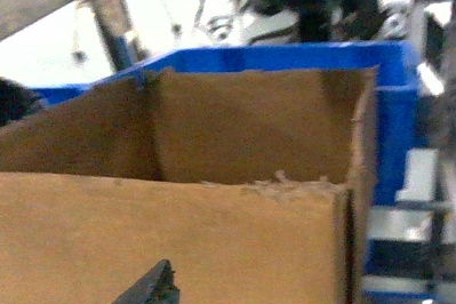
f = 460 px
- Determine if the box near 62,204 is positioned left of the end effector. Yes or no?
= Yes
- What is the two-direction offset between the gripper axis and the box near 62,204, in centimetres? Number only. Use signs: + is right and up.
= (-16.2, -10.8)
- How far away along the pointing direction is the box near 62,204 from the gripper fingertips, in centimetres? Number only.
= 18.3
